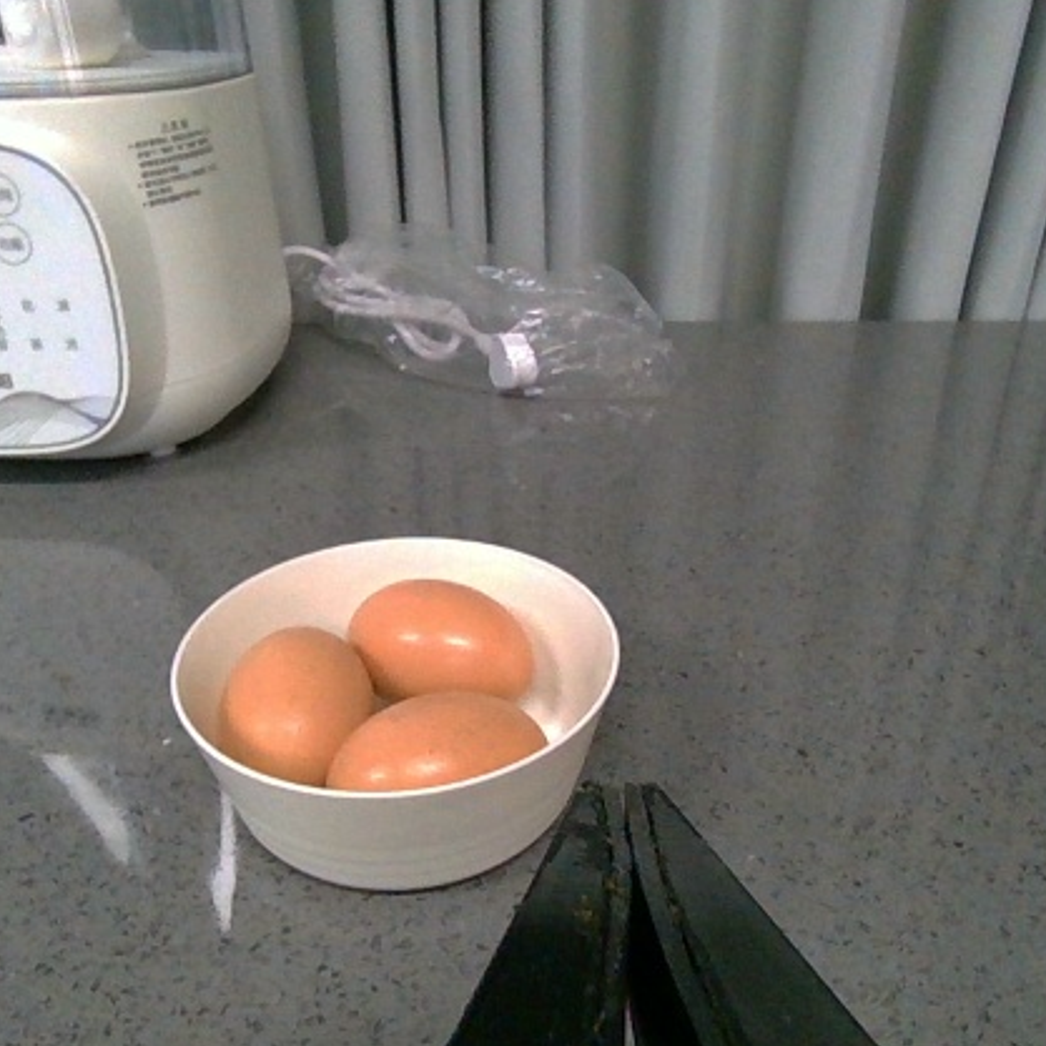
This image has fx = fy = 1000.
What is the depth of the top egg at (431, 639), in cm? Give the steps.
Real size: about 5.2 cm
Opposite edges: (349, 639), (528, 639)
Size in pixels = 528 - 349 = 179 px
Depth = focal length * real size / size in pixels = 1000 * 5.2 / 179 = 29.1 cm
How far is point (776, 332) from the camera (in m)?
0.671
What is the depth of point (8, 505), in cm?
44.9
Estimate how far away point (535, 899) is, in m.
0.081
